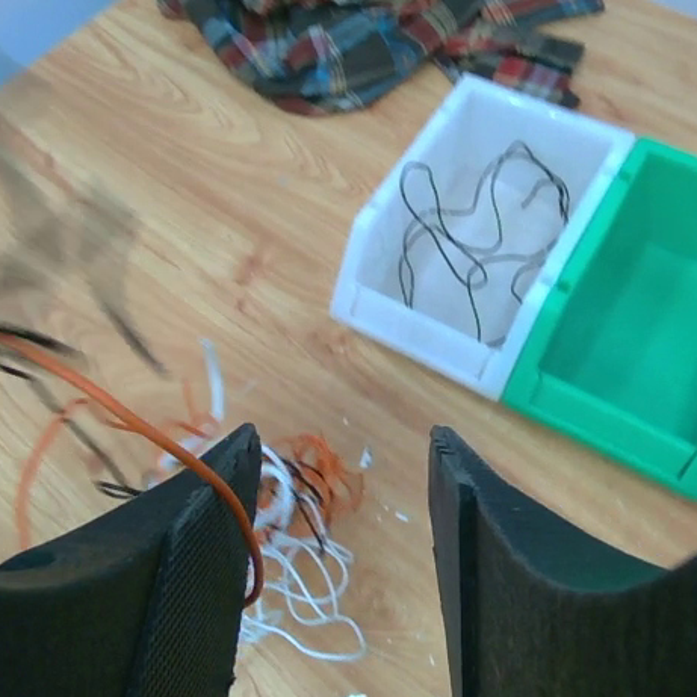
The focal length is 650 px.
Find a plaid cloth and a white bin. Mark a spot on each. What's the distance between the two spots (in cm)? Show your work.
Plaid cloth: pixel (322, 53), depth ≈ 53.3 cm
White bin: pixel (487, 117), depth ≈ 43.6 cm
Gap across the image ≈ 14.8 cm
Depth gap = 53.3 - 43.6 = 9.7 cm
Distance = √(gap across the image² + depth gap²) = √(14.8² + 9.7²) = 17.7 cm
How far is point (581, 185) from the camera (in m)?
0.433
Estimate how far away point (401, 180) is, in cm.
39.8
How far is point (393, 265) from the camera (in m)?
0.443
